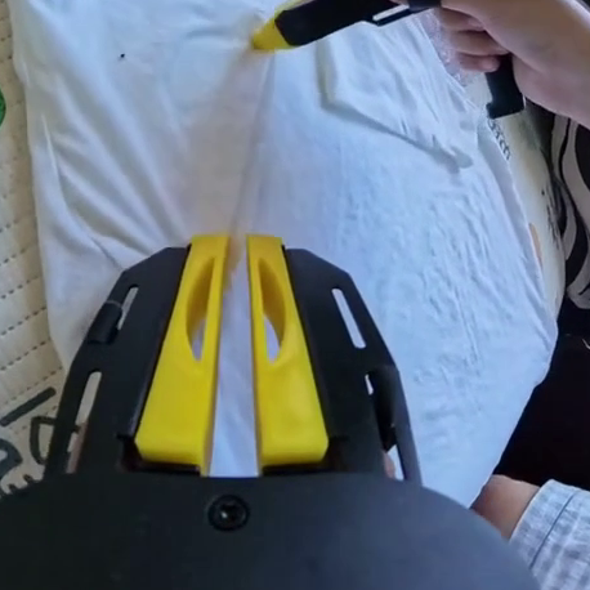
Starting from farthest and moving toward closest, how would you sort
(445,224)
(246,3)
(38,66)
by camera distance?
(445,224) → (246,3) → (38,66)

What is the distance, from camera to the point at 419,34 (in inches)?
12.94

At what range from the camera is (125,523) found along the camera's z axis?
0.154 feet

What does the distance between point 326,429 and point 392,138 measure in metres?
0.26

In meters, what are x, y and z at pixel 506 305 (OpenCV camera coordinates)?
(0.243, 0.021, 0.385)

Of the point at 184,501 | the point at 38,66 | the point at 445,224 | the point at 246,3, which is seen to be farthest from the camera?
the point at 445,224

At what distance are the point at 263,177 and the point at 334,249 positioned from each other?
65mm

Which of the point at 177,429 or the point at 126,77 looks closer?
the point at 177,429

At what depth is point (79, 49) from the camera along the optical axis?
138 mm

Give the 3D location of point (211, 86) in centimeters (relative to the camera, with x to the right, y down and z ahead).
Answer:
(-4.6, -12.0, 18.2)

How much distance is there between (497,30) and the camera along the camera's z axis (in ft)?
0.42

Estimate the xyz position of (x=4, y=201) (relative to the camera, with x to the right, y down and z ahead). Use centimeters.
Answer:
(-13.1, -3.7, 12.5)

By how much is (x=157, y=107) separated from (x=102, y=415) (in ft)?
0.53

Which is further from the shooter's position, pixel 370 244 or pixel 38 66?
pixel 370 244

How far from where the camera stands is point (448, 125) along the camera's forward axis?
0.32 metres

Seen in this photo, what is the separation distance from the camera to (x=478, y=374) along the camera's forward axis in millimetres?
346

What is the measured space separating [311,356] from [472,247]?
1.031 ft

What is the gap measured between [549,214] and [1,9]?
0.72 meters

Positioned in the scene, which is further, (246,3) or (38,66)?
(246,3)

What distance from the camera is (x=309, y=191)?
0.22 metres

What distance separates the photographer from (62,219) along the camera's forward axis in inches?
5.38

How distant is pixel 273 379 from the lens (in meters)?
0.08

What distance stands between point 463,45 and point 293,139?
121mm
